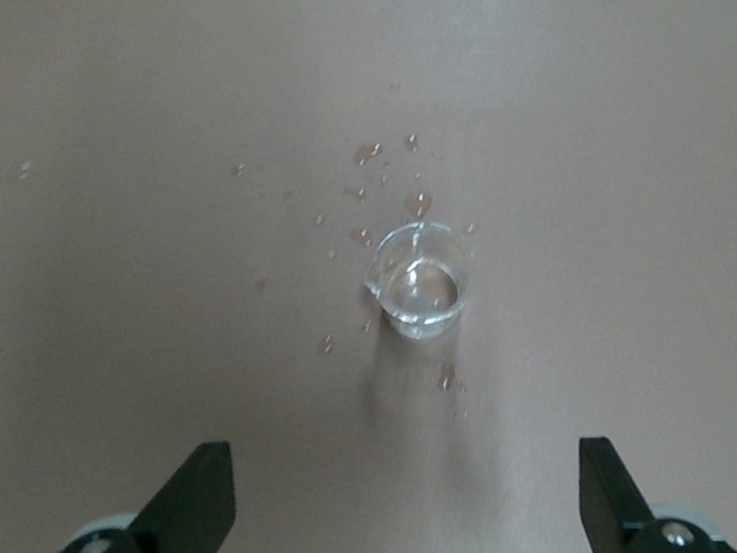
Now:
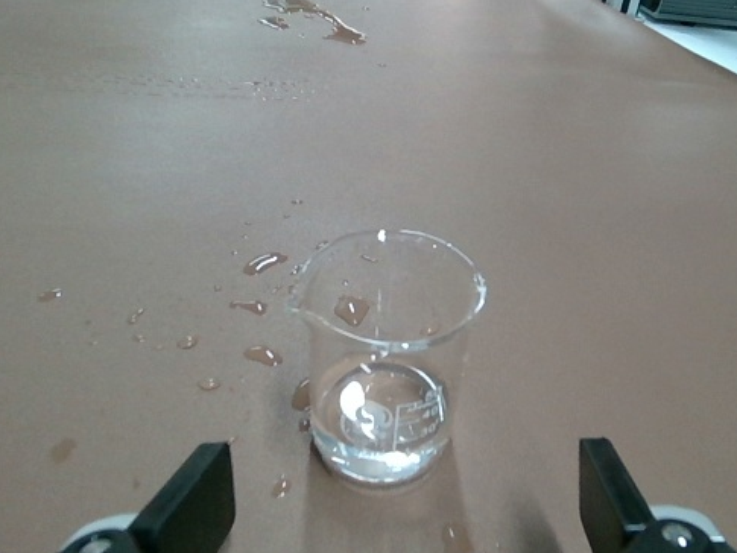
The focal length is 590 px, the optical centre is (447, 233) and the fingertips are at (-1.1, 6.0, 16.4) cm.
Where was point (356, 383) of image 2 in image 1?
[412, 271]
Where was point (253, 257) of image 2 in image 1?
[359, 146]
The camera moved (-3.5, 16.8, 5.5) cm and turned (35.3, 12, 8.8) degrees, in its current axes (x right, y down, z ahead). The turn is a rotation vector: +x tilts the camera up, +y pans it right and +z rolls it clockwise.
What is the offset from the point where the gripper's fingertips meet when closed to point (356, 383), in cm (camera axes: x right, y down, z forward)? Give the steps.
In image 1: (412, 271)
Lens distortion: small
Corrected for the turn = (412, 271) rotated by (-35.3, -12, -8.8) degrees = (295, 742)
Parallax in y = 742 − 383 = 359 px
Pixels from centre = 742 − 233 = 509 px
Depth = (focal length × move down − pixels from centre × move ahead) / parallax = (590 × 16.8 − 509 × 5.5) / 359 = (9912 − 2799.5) / 359 = 7112.5 / 359 = 19.8 cm
Right of the camera = (x − centre x) × depth / focal length = (356 − 447) × 19.8 / 590 = -3.1 cm
Down from the camera = (y − centre y) × depth / focal length = (383 − 233) × 19.8 / 590 = 5.0 cm
Offset = (right, down, depth) − fingertips = (-3.1, 5.0, 19.8) − (-1.1, 6.0, 16.4) = (-2.0, -1.0, 3.4) cm
Between the fingers? no
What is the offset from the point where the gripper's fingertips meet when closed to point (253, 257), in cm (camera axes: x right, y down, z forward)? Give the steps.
In image 1: (359, 146)
Lens distortion: small
Corrected for the turn = (359, 146) rotated by (-35.3, -12, -8.8) degrees = (221, 569)
Parallax in y = 569 − 257 = 312 px
Pixels from centre = 569 − 233 = 336 px
Depth = (focal length × move down − pixels from centre × move ahead) / parallax = (590 × 16.8 − 336 × 5.5) / 312 = (9912 − 1848) / 312 = 8064 / 312 = 25.8 cm
Right of the camera = (x − centre x) × depth / focal length = (253 − 447) × 25.8 / 590 = -8.5 cm
Down from the camera = (y − centre y) × depth / focal length = (257 − 233) × 25.8 / 590 = 1.0 cm
Offset = (right, down, depth) − fingertips = (-8.5, 1.0, 25.8) − (-1.1, 6.0, 16.4) = (-7.4, -5.0, 9.4) cm
Between the fingers? no
